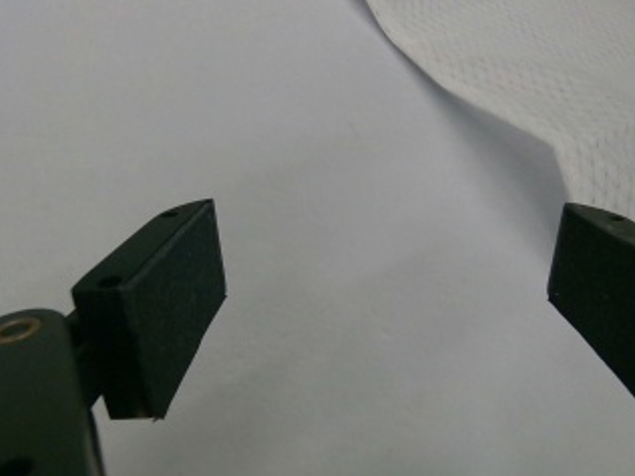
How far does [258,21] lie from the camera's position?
241 millimetres

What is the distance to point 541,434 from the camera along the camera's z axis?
141 millimetres

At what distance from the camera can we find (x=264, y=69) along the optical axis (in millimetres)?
222

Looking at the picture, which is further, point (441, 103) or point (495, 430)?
point (441, 103)

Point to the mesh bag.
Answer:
(633,87)

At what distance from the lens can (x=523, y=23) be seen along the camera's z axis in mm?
259

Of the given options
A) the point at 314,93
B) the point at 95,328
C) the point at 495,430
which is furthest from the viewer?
the point at 314,93

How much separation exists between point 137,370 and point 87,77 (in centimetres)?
18.3

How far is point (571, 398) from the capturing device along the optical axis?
0.15 metres

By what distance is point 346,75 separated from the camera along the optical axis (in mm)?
225

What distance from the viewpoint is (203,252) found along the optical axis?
0.317 feet

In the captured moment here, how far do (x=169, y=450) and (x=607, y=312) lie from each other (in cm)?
12.5

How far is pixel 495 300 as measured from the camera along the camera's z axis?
0.541 ft

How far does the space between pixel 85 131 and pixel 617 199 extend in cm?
23.3

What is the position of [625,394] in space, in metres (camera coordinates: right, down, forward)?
(0.113, 0.057, 0.149)

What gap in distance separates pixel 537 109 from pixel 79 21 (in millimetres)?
236

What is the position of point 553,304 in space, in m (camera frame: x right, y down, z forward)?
(0.056, 0.016, 0.098)

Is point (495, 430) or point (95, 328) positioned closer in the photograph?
point (95, 328)
